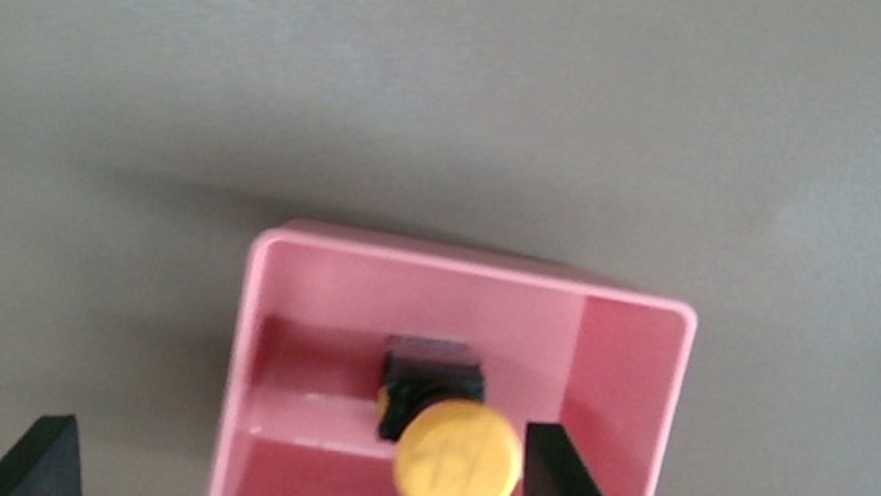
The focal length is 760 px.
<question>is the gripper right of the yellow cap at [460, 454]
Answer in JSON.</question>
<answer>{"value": false}</answer>
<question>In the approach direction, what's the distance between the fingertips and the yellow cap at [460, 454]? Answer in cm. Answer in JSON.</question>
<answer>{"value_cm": 6.4}</answer>
